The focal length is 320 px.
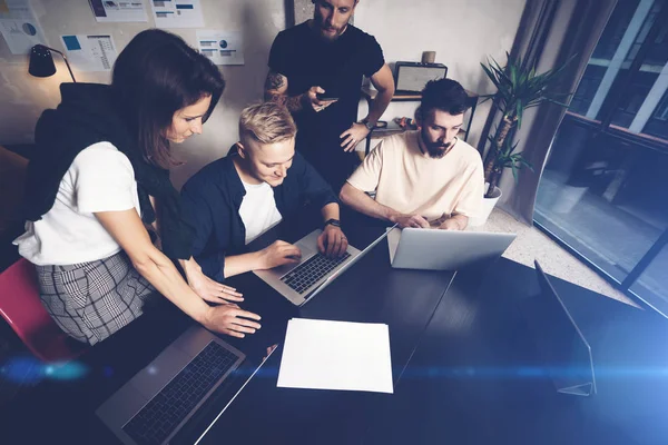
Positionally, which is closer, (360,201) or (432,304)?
(432,304)

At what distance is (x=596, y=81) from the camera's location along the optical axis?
300 centimetres

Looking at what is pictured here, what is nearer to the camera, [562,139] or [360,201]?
[360,201]

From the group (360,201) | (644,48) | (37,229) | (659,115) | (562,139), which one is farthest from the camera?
(562,139)

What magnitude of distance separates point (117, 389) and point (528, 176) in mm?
3461

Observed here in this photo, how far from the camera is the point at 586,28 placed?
2.47 m

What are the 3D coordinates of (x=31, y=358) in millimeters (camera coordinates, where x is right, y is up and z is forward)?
(-1523, -687, 1623)

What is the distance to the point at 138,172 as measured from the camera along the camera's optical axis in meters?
0.90

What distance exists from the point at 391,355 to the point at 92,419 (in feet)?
2.45

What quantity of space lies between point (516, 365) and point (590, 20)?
2820mm

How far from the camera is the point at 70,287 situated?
3.31 ft

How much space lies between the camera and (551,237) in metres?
2.97

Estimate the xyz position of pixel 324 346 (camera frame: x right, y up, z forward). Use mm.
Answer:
(-27, -359, 931)

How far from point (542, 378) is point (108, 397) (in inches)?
45.1

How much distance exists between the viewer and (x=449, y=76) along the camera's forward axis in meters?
3.16

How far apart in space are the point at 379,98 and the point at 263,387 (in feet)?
6.87

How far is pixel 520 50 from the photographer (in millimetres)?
2941

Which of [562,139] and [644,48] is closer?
[644,48]

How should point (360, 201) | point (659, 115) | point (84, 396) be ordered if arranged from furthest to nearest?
point (659, 115) > point (360, 201) > point (84, 396)

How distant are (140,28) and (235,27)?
68cm

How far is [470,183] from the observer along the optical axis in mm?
1736

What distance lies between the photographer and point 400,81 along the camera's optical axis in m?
2.79

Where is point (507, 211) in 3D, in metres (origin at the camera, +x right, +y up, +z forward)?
(1.81, 0.11, 3.37)
